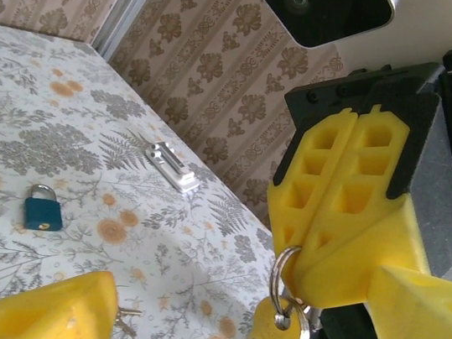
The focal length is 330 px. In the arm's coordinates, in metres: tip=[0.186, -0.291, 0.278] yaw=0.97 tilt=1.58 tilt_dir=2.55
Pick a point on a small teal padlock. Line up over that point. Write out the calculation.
Small teal padlock: pixel (43, 212)
Spot straight below the gripper: (243, 284)
Gap right in the image ≈ -0.092 m
Gap up in the image ≈ 0.234 m
Image right, in the arm's axes = (cos(yaw), sin(yaw)) = (cos(0.97), sin(0.97)) = (0.565, 0.825)
Image up, in the arm's axes = (-sin(yaw), cos(yaw)) = (-0.825, 0.565)
Move = gap right · image right + gap up · image up = -0.092 · (0.565, 0.825) + 0.234 · (-0.825, 0.565) = (-0.245, 0.056) m
New position = tip + move = (0.186, -0.291) + (-0.245, 0.056) = (-0.059, -0.235) m
Length of the move = √((-0.245)² + 0.056²) = 0.251 m
Lined up before moving (within 0.02 m)? 0.251 ≥ 0.02, so no
